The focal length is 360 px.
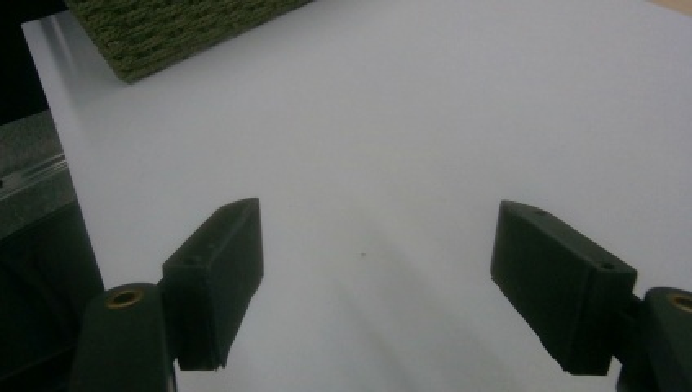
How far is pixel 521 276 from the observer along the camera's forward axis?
0.287ft

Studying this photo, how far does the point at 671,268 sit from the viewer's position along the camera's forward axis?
188 millimetres

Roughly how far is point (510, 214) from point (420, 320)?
11.0 centimetres

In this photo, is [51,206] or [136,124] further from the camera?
[51,206]

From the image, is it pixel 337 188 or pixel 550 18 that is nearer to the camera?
pixel 337 188

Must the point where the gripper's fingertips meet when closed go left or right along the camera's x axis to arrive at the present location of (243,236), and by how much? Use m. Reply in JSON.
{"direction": "left", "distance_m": 0.034}

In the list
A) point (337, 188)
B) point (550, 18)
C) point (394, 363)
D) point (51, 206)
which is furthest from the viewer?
point (51, 206)

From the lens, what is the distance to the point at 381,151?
0.252 metres

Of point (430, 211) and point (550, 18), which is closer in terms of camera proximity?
point (430, 211)

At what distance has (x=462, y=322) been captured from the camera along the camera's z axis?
0.181 m

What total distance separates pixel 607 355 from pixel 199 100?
31.0 centimetres

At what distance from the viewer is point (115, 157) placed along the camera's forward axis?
26.9 centimetres

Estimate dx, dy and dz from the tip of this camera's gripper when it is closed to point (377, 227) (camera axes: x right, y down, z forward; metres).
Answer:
(0.011, 0.013, 0.104)

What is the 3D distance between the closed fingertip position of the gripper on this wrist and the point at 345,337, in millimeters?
96

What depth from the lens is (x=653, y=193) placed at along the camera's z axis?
215 millimetres

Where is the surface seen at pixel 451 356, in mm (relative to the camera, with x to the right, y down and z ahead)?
(52, 78, 172)

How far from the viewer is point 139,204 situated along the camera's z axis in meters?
0.241

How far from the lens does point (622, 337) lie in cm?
6.7

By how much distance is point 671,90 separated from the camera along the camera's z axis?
26.4 cm

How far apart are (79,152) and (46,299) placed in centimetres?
12.2

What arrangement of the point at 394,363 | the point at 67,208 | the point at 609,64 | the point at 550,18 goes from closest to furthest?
1. the point at 394,363
2. the point at 609,64
3. the point at 550,18
4. the point at 67,208

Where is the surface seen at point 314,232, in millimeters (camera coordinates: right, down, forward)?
(-19, 23, 218)

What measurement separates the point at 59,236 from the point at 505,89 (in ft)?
1.444

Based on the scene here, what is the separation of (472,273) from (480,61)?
0.195 meters

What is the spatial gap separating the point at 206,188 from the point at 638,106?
0.316m

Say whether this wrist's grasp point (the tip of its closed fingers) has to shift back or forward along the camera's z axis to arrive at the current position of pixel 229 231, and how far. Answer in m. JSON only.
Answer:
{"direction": "back", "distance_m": 0.030}

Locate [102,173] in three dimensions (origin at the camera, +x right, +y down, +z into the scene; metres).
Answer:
(-0.179, -0.016, 0.260)
